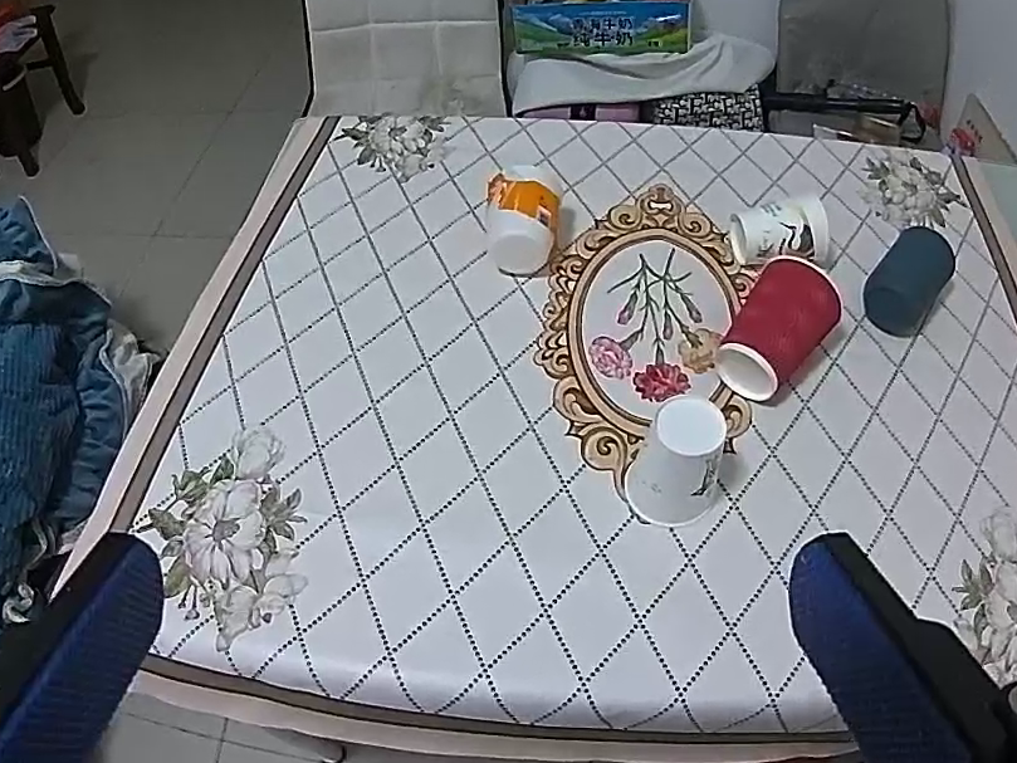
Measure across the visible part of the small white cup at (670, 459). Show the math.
Actual size ≈ 5.9 cm
Edges: (636, 456), (718, 464)
Apparent size = √((718 - 636)² + (464 - 456)²) = 82 px
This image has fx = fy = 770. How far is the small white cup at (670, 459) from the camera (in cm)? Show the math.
Distance from the camera = focal length × actual size / apparent size = 770 × 5.9 / 82 = 55.4 cm
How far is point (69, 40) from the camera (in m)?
2.98
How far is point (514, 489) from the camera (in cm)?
59.3
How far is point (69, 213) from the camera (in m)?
2.08
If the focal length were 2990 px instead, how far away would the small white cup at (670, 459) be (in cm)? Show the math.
Distance from the camera = focal length × actual size / apparent size = 2990 × 5.9 / 82 = 215.1 cm
